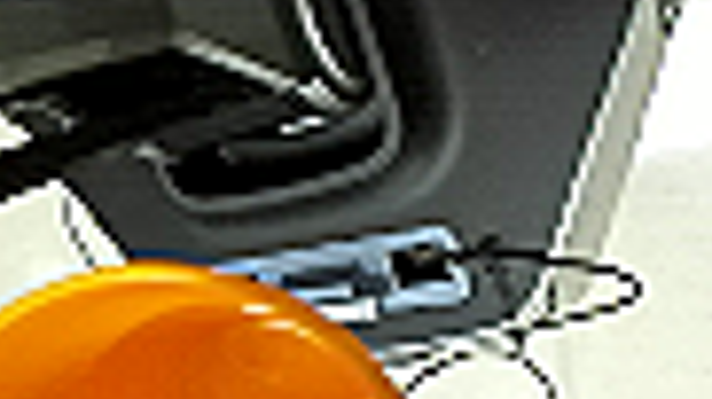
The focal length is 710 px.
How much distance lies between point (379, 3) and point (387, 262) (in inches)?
6.86

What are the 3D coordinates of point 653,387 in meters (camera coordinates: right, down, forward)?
(0.305, 0.192, 0.787)

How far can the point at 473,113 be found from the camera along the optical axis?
1.462ft

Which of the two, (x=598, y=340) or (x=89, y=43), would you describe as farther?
(x=598, y=340)

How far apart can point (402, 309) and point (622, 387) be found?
41.6 cm

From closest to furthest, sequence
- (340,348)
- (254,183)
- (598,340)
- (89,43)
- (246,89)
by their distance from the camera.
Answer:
(340,348)
(89,43)
(246,89)
(254,183)
(598,340)

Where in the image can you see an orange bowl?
(160, 395)

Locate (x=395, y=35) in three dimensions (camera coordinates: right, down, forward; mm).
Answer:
(24, -104, 441)

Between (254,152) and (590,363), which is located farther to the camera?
(590,363)

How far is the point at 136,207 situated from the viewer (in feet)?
2.00

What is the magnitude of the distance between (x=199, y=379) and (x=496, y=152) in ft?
1.00

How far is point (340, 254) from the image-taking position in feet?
1.67

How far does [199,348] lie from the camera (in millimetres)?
174

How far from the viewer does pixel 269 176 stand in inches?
21.51

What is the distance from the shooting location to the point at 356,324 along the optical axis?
1.692 feet

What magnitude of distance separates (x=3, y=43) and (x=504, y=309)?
332 mm

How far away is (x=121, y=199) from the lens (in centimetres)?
61.5

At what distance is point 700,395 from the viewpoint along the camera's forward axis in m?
0.77
